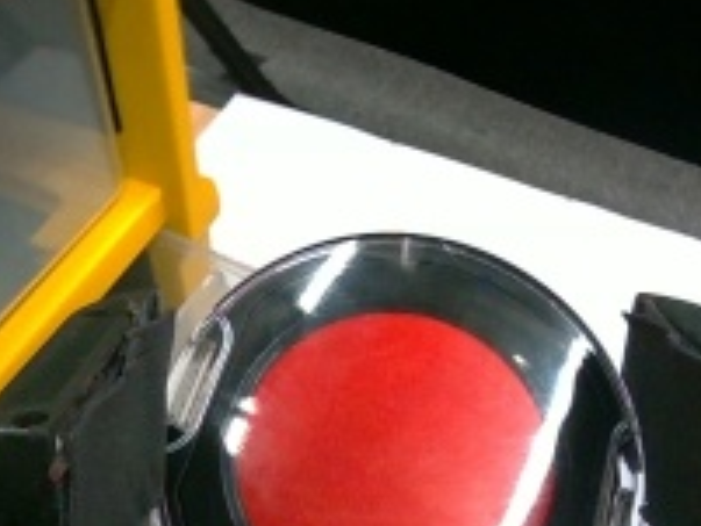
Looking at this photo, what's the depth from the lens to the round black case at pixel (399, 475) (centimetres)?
It's 7.8 cm away.
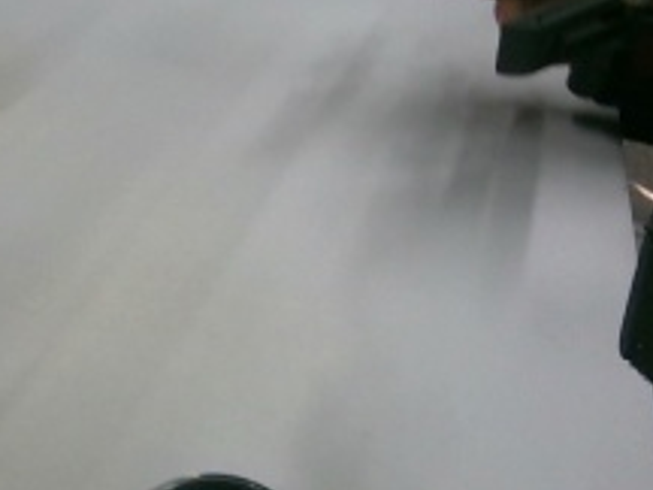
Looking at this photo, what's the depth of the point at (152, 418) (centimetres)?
It's 20.8 cm away.
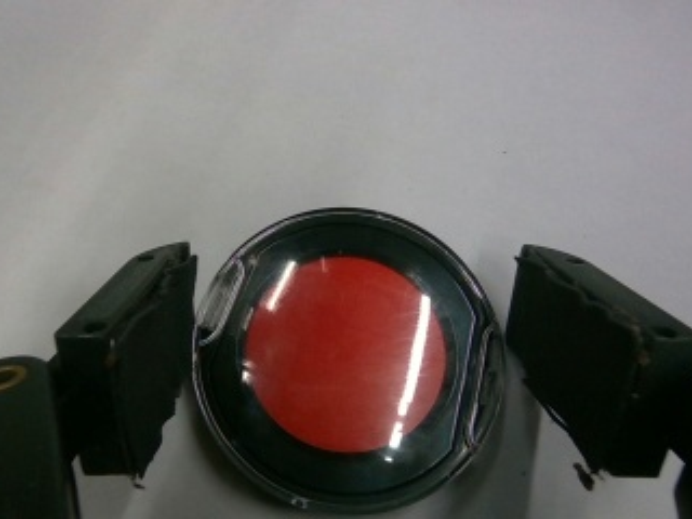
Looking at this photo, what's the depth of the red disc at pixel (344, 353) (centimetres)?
It's 8.3 cm away.
